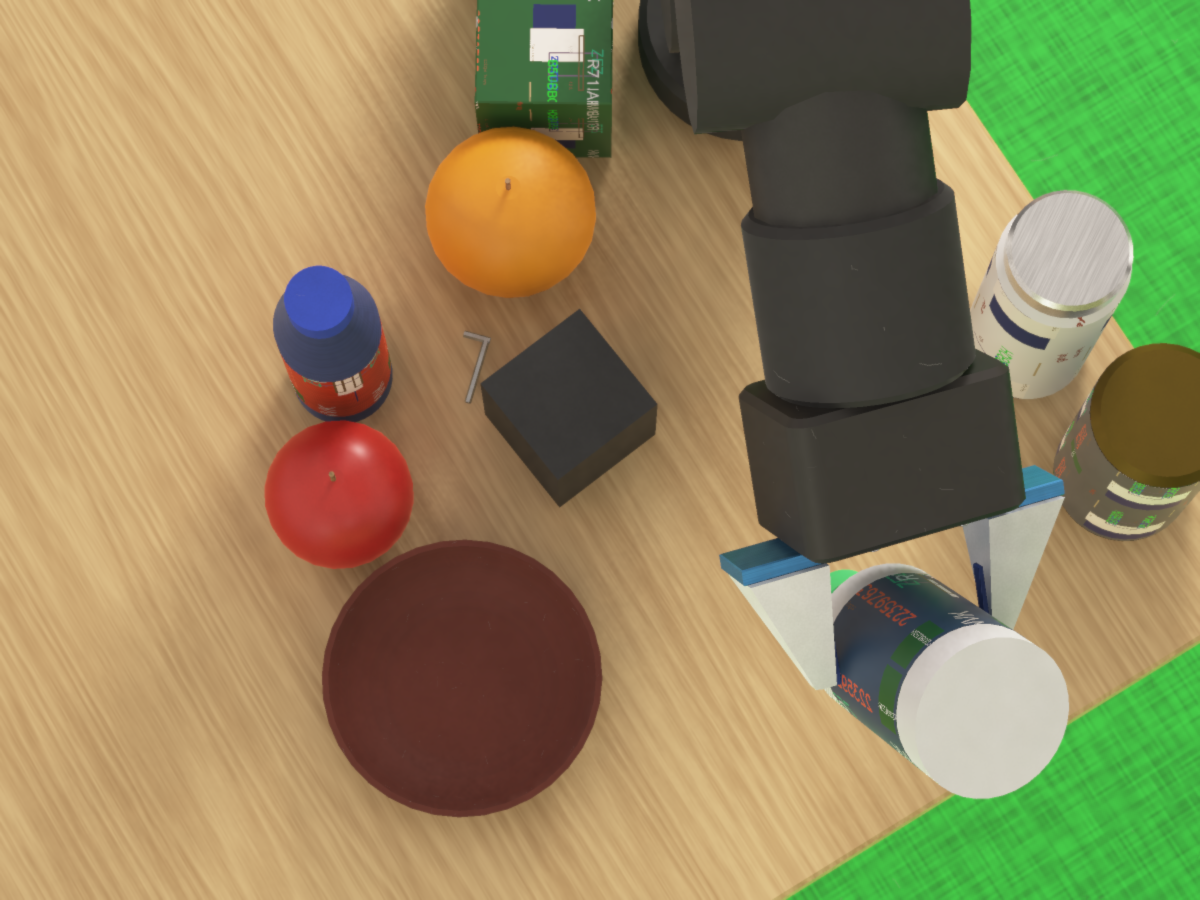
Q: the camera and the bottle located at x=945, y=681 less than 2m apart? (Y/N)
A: Y
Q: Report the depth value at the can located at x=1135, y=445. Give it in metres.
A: 1.34m
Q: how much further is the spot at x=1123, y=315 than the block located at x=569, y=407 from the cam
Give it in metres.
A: 0.87m
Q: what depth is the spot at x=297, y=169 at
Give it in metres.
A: 1.50m
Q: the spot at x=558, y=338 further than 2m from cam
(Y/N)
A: N
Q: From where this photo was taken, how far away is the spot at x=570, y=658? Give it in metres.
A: 1.43m
